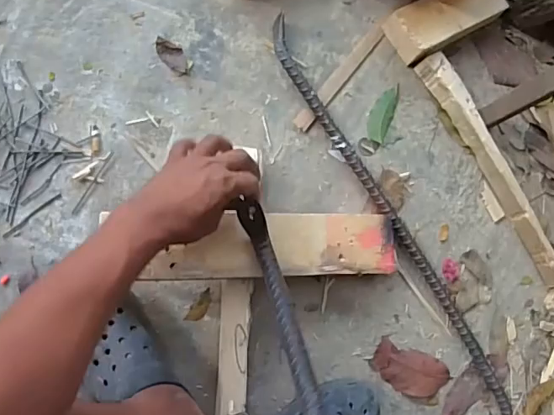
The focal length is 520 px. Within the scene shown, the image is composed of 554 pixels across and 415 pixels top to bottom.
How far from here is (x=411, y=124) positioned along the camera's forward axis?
2.528 feet

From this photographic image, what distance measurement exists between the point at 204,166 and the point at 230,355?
24.7cm

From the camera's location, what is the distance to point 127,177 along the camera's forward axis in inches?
26.26

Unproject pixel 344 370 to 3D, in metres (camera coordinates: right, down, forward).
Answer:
(0.095, 0.222, 0.682)

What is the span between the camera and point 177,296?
65.8 centimetres

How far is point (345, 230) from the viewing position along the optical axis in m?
0.663

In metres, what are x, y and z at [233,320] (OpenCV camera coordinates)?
(-0.054, 0.141, 0.631)

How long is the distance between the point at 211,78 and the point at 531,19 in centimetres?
59.6

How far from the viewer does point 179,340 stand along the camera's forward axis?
0.642 m

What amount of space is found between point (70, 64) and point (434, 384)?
2.294 ft

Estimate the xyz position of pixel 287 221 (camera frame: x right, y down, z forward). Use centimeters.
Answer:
(1.3, 1.7, 63.4)

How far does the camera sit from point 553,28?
86.2 cm

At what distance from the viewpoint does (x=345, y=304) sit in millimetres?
702

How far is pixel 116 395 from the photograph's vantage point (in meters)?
0.546

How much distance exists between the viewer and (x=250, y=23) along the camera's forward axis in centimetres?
74.8
